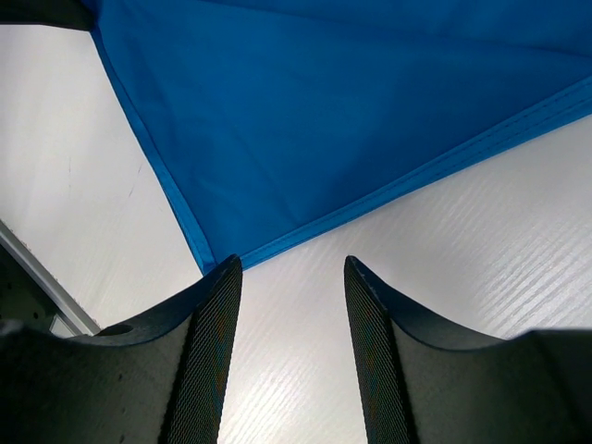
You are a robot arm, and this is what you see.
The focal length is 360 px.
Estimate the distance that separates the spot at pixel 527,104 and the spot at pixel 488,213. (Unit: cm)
It comes to 5.1 centimetres.
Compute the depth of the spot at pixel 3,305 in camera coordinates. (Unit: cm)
That's 34.0 centimetres.
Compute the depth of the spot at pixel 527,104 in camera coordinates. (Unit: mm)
Approximately 159 millimetres.
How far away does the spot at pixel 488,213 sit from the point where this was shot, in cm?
I'd estimate 17.5 centimetres.
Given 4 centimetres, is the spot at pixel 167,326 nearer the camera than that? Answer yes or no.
no
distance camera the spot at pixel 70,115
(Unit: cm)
27.7 centimetres from the camera.
